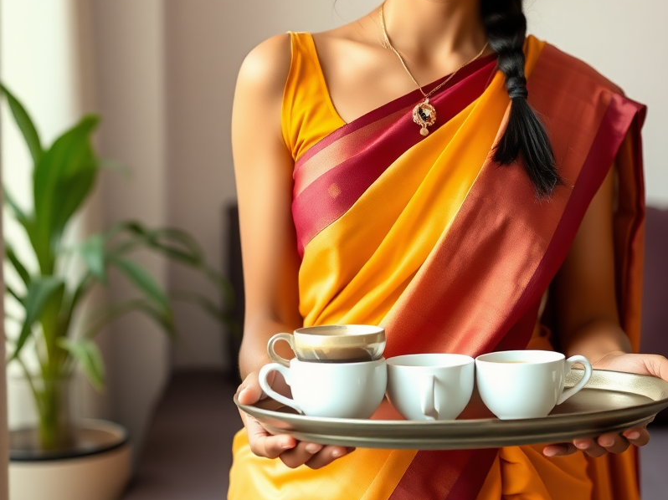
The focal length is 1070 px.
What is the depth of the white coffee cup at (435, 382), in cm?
100.8
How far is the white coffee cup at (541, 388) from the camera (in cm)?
102.2
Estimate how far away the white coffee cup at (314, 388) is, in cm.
99.4
